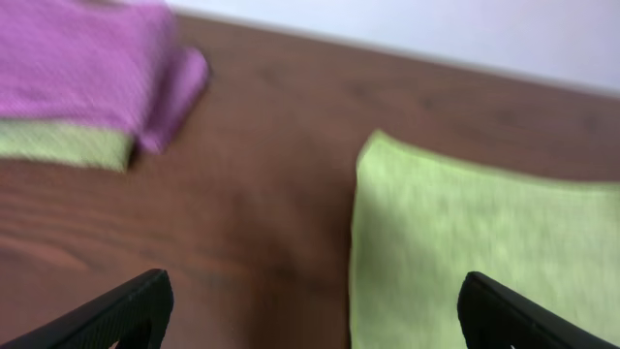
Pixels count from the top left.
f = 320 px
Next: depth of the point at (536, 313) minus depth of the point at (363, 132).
-28 centimeters
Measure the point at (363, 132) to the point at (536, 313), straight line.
29 centimeters
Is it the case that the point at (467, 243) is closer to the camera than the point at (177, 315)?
No
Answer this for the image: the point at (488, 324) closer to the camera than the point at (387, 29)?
Yes
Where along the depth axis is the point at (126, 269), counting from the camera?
23 centimeters
